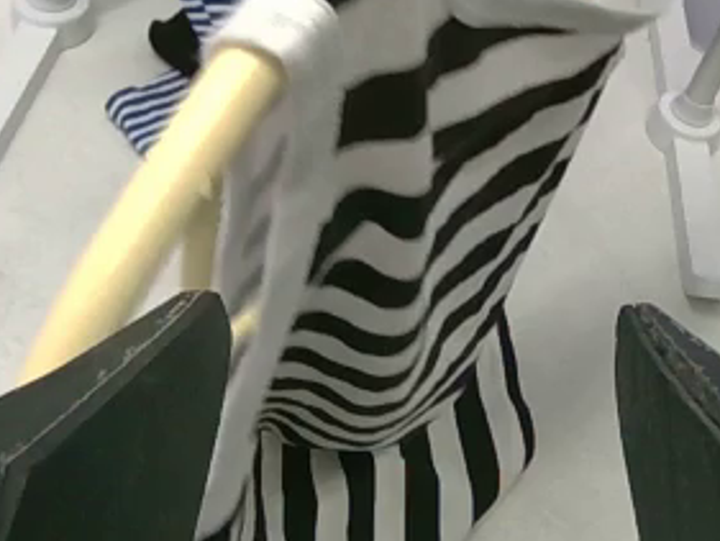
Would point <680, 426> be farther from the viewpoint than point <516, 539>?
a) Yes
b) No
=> b
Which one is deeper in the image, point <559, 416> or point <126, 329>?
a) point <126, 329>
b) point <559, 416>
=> b
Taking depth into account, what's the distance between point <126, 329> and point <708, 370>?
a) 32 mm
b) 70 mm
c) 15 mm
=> b
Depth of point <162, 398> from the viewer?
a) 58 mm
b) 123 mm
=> b
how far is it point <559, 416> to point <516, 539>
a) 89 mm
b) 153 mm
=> a
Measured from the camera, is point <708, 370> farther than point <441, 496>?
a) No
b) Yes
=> a
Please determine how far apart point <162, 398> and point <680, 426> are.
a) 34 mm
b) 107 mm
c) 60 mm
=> c
